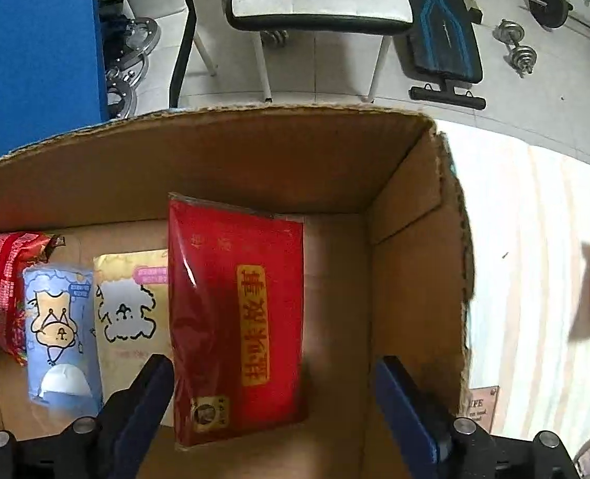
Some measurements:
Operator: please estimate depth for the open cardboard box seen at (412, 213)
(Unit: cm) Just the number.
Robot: 12.1
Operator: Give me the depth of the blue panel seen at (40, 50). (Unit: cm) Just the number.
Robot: 39.5
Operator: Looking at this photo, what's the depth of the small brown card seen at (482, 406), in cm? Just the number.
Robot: 18.3
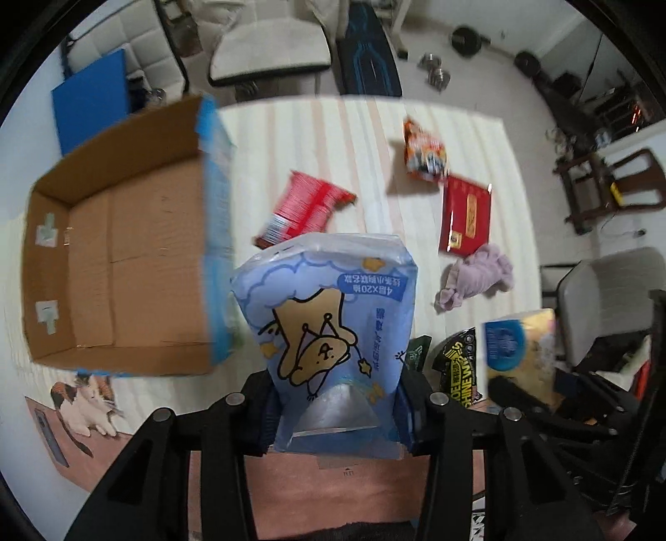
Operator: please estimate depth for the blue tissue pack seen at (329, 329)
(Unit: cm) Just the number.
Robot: 7.9
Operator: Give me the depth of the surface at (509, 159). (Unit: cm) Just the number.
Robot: 34.1
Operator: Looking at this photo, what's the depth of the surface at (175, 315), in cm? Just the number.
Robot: 27.7
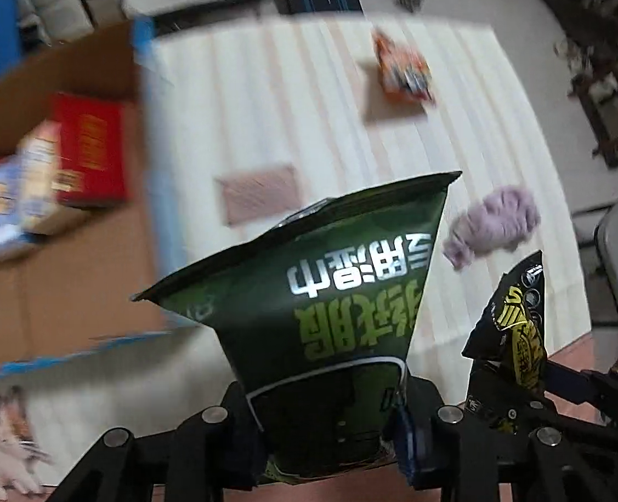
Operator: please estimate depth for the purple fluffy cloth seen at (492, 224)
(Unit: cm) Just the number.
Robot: 31.7
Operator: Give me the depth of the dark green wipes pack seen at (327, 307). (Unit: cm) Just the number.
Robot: 6.4
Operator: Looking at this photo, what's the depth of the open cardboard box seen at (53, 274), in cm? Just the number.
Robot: 26.6
